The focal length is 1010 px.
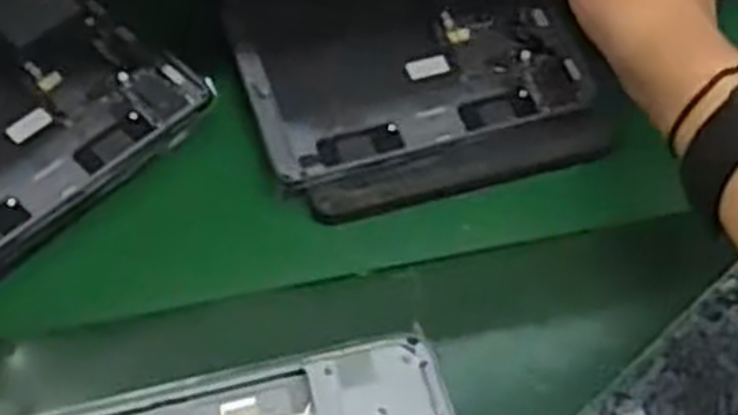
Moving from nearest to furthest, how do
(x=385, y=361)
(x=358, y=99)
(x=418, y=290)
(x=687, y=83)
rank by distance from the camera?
1. (x=385, y=361)
2. (x=687, y=83)
3. (x=418, y=290)
4. (x=358, y=99)

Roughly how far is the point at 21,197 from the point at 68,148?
0.032 m

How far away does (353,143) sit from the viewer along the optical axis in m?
0.478

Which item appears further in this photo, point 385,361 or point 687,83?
point 687,83

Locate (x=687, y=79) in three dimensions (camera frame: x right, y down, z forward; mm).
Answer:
(124, -51, 402)

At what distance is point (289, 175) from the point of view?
463 millimetres

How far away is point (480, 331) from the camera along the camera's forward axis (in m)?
0.438

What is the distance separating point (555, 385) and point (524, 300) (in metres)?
0.042

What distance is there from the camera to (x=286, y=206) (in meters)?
0.461

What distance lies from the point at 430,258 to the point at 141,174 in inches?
5.42

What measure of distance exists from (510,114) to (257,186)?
0.129 metres

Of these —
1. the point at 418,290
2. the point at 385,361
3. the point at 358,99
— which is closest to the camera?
the point at 385,361

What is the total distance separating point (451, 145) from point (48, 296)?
197 millimetres

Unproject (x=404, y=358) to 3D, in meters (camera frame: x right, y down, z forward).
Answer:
(0.010, 0.042, 0.285)

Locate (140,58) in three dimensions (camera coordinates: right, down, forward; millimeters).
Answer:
(-113, -73, 486)

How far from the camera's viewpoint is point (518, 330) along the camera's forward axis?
440 mm

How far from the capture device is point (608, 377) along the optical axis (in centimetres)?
42.8

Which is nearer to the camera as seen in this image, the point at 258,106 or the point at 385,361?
the point at 385,361

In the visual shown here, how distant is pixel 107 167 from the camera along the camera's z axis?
450 millimetres

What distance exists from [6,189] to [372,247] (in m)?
0.167

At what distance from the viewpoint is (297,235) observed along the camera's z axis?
456 mm

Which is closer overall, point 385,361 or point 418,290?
point 385,361

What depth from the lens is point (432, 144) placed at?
48.1 cm
